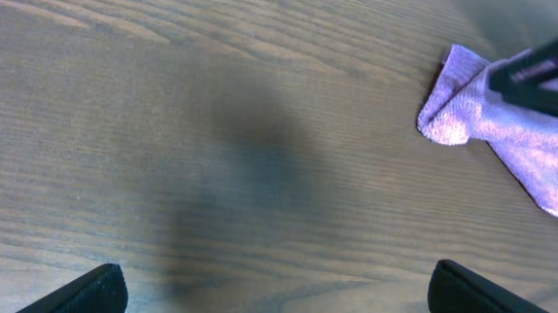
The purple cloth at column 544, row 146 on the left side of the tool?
No

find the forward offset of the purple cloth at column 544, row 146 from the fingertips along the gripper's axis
Roughly 23.9 centimeters.

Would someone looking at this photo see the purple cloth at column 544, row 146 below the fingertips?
No.

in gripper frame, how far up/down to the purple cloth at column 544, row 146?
Down by 6.3 centimeters.

